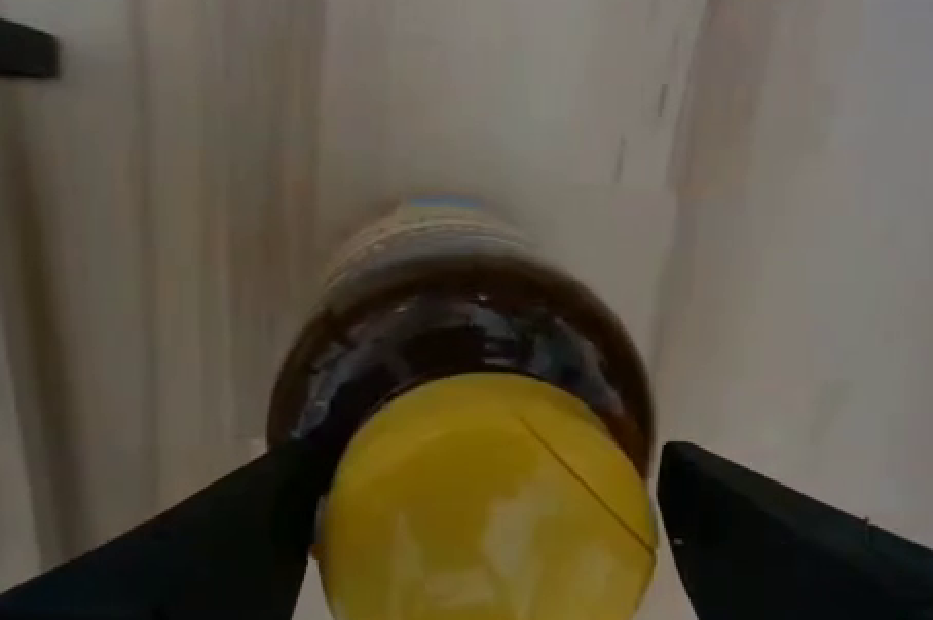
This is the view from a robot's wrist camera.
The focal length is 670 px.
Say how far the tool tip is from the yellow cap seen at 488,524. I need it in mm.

Around 24 mm, I'd say.

